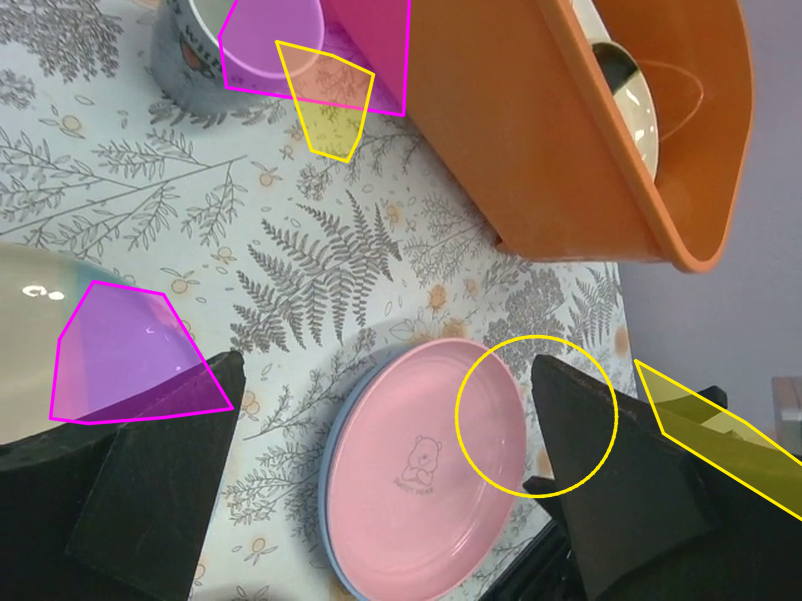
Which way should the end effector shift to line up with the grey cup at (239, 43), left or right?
left

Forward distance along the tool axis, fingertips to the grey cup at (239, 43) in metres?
0.175

